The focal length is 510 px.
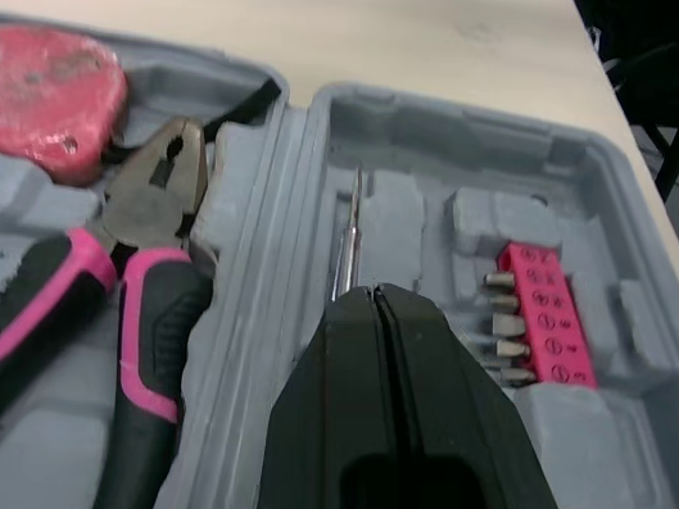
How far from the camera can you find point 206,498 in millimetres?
100

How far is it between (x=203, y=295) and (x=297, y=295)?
24 mm

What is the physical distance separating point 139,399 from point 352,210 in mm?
83

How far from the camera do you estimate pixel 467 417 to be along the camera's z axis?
62 millimetres

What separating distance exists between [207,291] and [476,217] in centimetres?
8.6

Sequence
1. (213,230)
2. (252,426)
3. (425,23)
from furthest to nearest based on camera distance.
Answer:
(425,23) → (213,230) → (252,426)

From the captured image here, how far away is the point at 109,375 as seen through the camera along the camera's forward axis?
4.86 inches

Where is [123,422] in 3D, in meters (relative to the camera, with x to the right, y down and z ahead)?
(-0.046, 0.036, 0.105)

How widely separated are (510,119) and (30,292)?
0.539 feet

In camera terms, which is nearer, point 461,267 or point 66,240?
point 66,240

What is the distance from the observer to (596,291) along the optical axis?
0.493 feet

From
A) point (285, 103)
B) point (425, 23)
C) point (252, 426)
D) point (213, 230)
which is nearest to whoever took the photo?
point (252, 426)

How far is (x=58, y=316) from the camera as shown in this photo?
118mm

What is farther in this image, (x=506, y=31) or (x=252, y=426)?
(x=506, y=31)

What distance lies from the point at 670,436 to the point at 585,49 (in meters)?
0.218

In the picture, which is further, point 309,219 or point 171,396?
point 309,219

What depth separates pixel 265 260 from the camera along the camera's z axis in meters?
0.135

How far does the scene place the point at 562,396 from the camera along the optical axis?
0.407 feet

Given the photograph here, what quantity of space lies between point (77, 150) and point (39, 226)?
1.07 inches

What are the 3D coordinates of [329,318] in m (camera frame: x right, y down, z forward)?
(-0.002, 0.010, 0.081)

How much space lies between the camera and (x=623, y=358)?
144mm

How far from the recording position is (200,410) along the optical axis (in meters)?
0.109

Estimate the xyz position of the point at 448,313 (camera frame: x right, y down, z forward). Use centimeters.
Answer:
(3.3, 1.8, 15.2)
